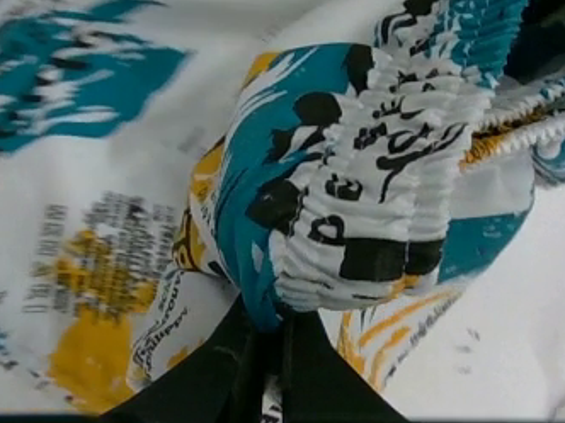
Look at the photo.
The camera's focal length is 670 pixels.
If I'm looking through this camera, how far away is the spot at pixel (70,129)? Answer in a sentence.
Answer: Relative to the camera, the spot at pixel (70,129) sits at a depth of 0.279 m.
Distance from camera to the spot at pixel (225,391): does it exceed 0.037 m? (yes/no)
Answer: Yes
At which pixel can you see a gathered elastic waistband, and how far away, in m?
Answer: (341,218), 0.111 m
